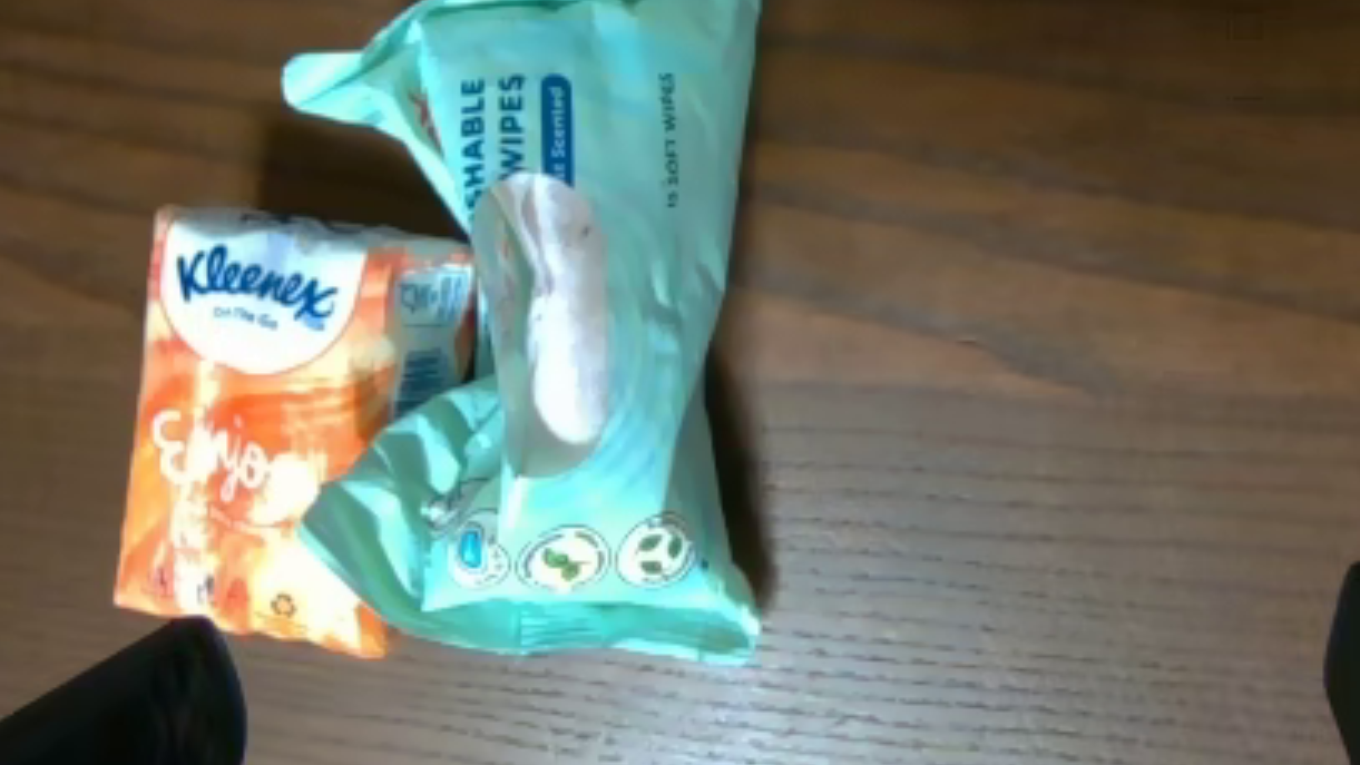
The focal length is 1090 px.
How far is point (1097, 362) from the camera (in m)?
0.192
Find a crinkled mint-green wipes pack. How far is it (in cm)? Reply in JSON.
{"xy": [569, 302], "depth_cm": 16.5}
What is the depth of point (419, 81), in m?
0.172
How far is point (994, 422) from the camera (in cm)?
19.5
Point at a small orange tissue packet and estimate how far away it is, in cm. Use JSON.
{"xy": [265, 435], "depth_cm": 18.0}
